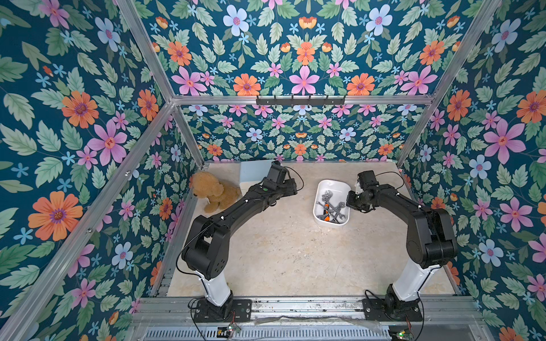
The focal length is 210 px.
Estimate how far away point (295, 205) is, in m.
1.045
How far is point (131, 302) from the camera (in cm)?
74.2
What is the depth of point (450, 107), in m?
0.887
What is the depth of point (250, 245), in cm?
91.8
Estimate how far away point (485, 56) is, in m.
0.724
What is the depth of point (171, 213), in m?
0.993
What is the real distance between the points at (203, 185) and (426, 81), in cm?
105.8
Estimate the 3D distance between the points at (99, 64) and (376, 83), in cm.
99.6
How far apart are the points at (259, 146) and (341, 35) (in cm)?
64.8
